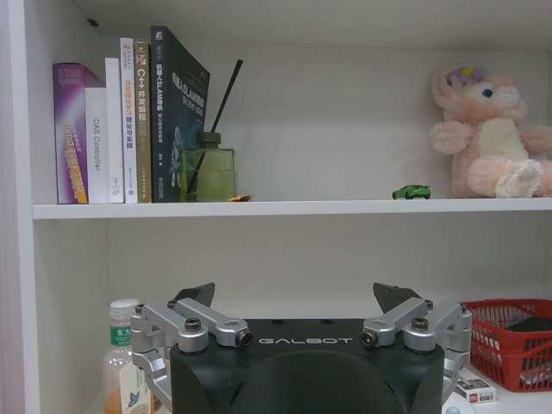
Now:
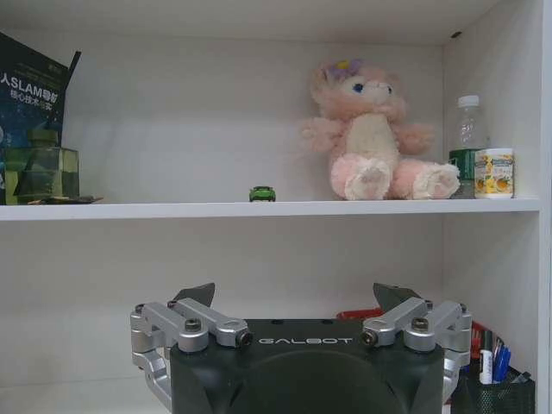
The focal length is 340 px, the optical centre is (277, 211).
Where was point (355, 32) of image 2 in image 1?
[476, 40]
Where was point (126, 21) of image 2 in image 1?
[271, 30]
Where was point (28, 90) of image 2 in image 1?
[190, 95]
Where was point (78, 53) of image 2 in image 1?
[240, 61]
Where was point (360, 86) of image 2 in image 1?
[490, 92]
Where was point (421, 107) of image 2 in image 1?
[527, 110]
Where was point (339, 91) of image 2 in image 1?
[467, 97]
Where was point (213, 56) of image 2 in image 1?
[340, 63]
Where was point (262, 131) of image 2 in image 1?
[384, 133]
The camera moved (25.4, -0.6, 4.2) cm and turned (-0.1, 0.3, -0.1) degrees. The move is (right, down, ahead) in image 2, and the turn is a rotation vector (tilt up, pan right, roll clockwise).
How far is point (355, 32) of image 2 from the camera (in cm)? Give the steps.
In image 1: (476, 40)
Lens distortion: small
Corrected for the turn = (476, 40) rotated by (0.1, -0.3, 0.1) degrees = (474, 40)
Disparity in x = 474 - 355 = 119 px
Pixels from centre = 474 - 277 = 197 px
Depth = (focal length * move right - pixels from centre * move ahead) / disparity = (340 * 25.4 - 197 * 4.2) / 119 = (8636 - 827.4) / 119 = 7808.6 / 119 = 65.6 cm
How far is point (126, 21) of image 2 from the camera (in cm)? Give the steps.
In image 1: (271, 30)
Lens distortion: small
Corrected for the turn = (271, 30) rotated by (0.1, -0.3, 0.1) degrees = (270, 29)
Disparity in x = 270 - 126 = 144 px
Pixels from centre = 270 - 277 = -7 px
Depth = (focal length * move right - pixels from centre * move ahead) / disparity = (340 * 25.4 - (-7) * 4.2) / 144 = (8636 - (-29.4)) / 144 = 8665.4 / 144 = 60.2 cm
